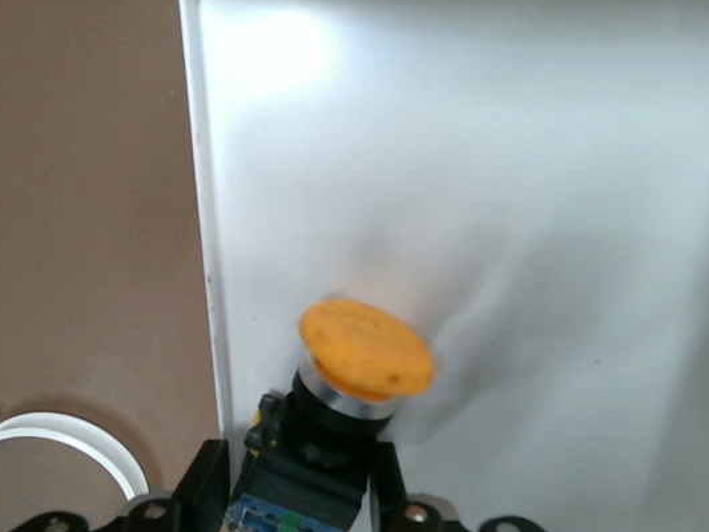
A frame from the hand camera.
depth of the spot at pixel (268,153)
Answer in millimetres. No need to be exact. Digits only. 149
depth of the push button at (338,422)
Answer in millimetres. No need to be exact. Digits only. 130
depth of the spot at pixel (463,270)
Answer in millimetres. No need to be exact. Digits only. 153
depth of the spot at pixel (370,385)
Answer in millimetres. No need to be exact. Digits only. 125
depth of the spot at pixel (528,305)
Answer in millimetres. No need to be exact. Digits only. 154
depth of the spot at pixel (584,202)
Answer in millimetres. No need to be exact. Digits only. 147
Where along the depth axis is the spot at pixel (500,463), counting from the camera? Answer in millimetres. No need to be exact. Digits only. 170
I'm wondering how far the push button at (338,422) is from the spot at pixel (370,385). Answer in millimetres. No need to be exact. Digits only. 14
